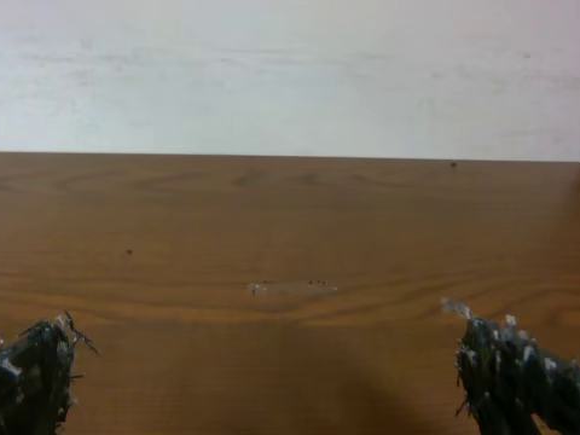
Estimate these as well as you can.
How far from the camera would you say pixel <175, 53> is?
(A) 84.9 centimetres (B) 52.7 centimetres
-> B
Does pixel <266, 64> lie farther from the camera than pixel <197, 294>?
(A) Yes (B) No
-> A
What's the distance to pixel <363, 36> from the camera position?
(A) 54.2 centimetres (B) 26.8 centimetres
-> A
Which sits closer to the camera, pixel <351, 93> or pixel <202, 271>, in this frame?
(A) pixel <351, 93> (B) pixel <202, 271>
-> B
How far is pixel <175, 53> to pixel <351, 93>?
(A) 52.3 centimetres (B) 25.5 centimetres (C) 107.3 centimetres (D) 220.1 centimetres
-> B
